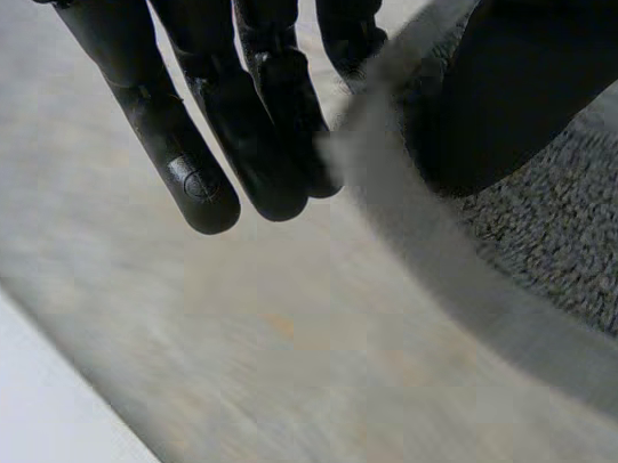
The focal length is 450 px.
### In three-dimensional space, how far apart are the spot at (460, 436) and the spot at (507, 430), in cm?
Close to 4.7 cm.

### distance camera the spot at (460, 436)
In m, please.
0.456 m or so.

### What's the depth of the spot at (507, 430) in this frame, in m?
It's about 0.444 m away.

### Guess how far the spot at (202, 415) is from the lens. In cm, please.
Approximately 55.2 cm.

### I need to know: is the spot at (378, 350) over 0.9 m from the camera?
No

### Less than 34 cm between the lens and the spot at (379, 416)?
No

